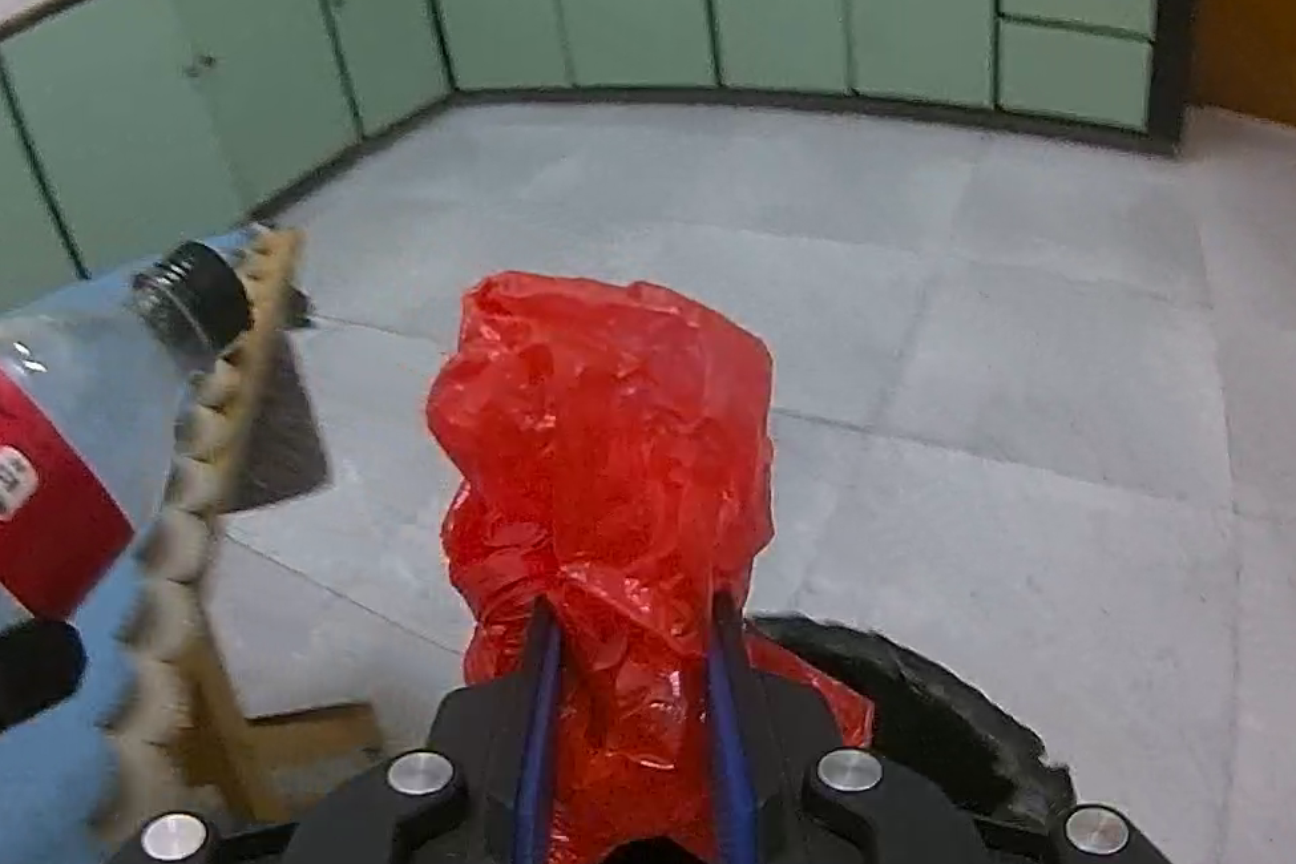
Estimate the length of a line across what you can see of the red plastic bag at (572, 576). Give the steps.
True span ~ 4.3 cm
Opposite edges: (451, 576), (749, 576)
Apparent span = 749 - 451 = 298 px
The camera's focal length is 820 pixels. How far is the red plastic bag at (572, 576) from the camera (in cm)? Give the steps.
Depth = focal length * true span / apparent span = 820 * 4.3 / 298 = 11.8 cm
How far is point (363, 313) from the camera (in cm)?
147.8
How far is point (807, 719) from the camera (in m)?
0.088
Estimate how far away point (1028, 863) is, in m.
0.064
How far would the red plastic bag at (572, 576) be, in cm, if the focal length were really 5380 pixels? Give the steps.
Depth = focal length * true span / apparent span = 5380 * 4.3 / 298 = 77.6 cm
